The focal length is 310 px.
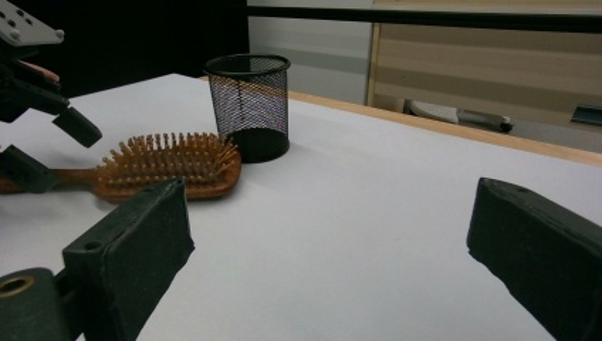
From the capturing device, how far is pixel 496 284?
19.5cm

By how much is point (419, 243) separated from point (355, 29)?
1389 millimetres

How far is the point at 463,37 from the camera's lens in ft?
3.995

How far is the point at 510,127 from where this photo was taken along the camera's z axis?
1.847m

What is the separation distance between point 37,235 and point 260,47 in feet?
5.551

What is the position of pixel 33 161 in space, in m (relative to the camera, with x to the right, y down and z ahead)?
(-0.212, -0.007, 0.243)

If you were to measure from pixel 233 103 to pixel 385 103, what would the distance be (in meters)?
1.510

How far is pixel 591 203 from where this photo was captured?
0.266 metres

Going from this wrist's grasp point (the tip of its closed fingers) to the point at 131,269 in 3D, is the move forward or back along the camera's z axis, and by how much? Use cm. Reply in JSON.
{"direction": "back", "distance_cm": 4.8}

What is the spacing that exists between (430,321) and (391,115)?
0.389 m

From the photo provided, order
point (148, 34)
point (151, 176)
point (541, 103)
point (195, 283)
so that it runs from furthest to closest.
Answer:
point (148, 34) > point (541, 103) > point (151, 176) > point (195, 283)

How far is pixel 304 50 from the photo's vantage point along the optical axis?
63.19 inches

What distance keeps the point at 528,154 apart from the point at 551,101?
3.571 feet

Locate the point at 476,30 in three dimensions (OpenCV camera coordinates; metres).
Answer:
(0.680, -0.538, 1.181)

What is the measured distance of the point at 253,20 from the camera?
1.707 m

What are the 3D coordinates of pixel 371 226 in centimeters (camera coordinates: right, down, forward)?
(5.7, 4.5, 24.5)

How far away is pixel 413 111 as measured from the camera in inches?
77.42

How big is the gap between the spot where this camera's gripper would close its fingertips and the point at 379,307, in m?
0.111

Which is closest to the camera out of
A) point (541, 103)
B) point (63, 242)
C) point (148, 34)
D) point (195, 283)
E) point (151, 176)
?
point (195, 283)

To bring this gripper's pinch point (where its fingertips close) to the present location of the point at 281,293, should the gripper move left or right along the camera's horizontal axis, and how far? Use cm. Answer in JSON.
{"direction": "left", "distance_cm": 2.0}

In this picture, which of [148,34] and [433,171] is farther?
[148,34]

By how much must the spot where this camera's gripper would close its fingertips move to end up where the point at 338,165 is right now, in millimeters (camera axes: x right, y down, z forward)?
(32, -11, 219)

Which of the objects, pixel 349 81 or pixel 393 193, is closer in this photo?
pixel 393 193

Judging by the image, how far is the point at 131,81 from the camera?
1.443m

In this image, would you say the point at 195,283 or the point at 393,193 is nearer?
the point at 195,283

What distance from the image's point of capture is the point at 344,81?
5.125 ft

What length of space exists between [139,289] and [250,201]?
210 mm
